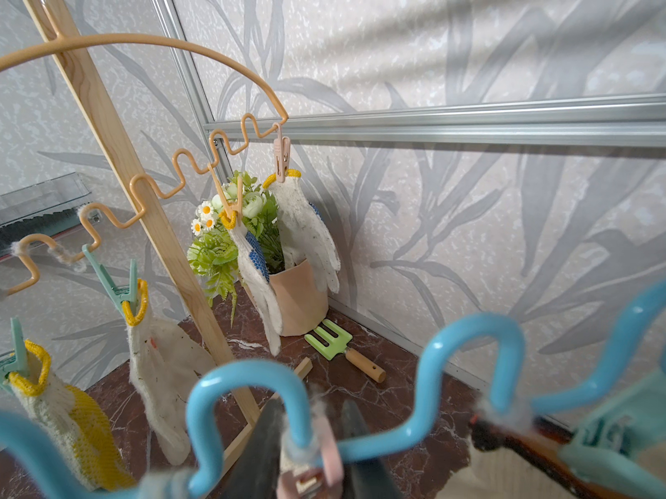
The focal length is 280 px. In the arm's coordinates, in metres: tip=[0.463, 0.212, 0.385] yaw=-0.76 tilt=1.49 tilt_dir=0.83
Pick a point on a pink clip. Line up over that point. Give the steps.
Pink clip: pixel (321, 482)
Going straight down, the gripper lands at: (309, 411)
Error right in the image: about 0.005 m
Error up in the image: about -0.023 m
Image right, in the arm's axes = (cos(yaw), sin(yaw)) = (cos(-0.76), sin(-0.76)) = (0.725, -0.689)
Image up, in the arm's axes = (-sin(yaw), cos(yaw)) = (0.689, 0.725)
Move = error right * image right + error up * image up = 0.005 * (0.725, -0.689) + (-0.023) * (0.689, 0.725) = (-0.012, -0.020) m
New position = tip + move = (0.463, 0.212) + (-0.012, -0.020) = (0.451, 0.192) m
Length of the move = sqrt((-0.012)^2 + (-0.020)^2) = 0.023 m
Lined up to begin with (within 0.02 m)? 0.023 >= 0.02, so no
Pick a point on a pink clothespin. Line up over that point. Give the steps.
Pink clothespin: pixel (282, 142)
Going straight down, the gripper lands at: (309, 411)
Error right in the image: about -0.036 m
Error up in the image: about 0.347 m
Image right, in the arm's axes = (cos(yaw), sin(yaw)) = (cos(-0.76), sin(-0.76)) = (0.725, -0.689)
Image up, in the arm's axes = (-sin(yaw), cos(yaw)) = (0.689, 0.725)
Move = error right * image right + error up * image up = -0.036 * (0.725, -0.689) + 0.347 * (0.689, 0.725) = (0.213, 0.276) m
New position = tip + move = (0.463, 0.212) + (0.213, 0.276) = (0.676, 0.488) m
Length of the move = sqrt(0.213^2 + 0.276^2) = 0.349 m
Lined up to begin with (within 0.02 m)? 0.349 >= 0.02, so no
